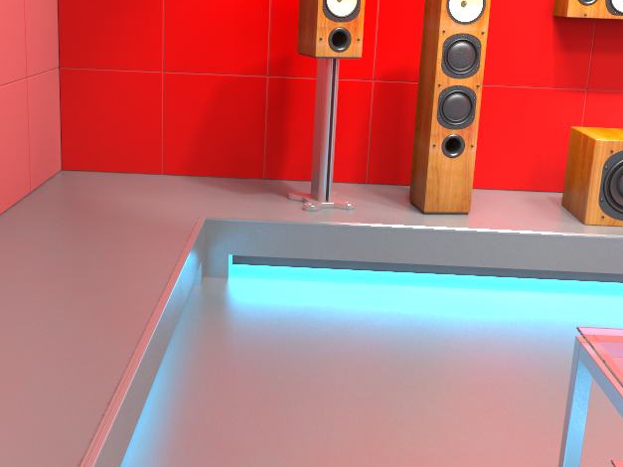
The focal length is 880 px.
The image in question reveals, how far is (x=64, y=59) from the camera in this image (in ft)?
13.6

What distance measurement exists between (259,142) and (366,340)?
1512 mm

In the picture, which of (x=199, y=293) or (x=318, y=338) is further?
(x=199, y=293)

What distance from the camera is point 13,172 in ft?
11.7

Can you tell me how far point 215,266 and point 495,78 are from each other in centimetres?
163

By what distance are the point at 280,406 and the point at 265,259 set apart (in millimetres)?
1321

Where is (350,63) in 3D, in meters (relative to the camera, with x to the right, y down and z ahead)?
(0.18, -0.80, 4.15)

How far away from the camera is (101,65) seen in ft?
13.6

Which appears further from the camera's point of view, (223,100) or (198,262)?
(223,100)

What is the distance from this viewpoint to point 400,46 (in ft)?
13.5

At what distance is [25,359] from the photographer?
2149 millimetres

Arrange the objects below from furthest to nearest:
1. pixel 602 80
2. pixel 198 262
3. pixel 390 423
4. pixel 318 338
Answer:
pixel 602 80, pixel 198 262, pixel 318 338, pixel 390 423

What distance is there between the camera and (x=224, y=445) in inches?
90.5

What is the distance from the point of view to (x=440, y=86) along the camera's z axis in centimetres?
362

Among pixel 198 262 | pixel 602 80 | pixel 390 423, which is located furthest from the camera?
pixel 602 80

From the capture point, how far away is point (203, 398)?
8.36 feet

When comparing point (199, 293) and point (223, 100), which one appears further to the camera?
point (223, 100)

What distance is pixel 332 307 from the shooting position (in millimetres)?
3337

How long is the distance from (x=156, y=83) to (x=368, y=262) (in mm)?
1345

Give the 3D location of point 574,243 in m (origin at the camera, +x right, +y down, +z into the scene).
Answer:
(1.05, 0.04, 3.56)

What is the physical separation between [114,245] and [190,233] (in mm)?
322

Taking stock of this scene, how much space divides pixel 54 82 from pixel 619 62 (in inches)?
104

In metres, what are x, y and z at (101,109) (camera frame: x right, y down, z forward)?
(-1.01, -0.60, 4.20)
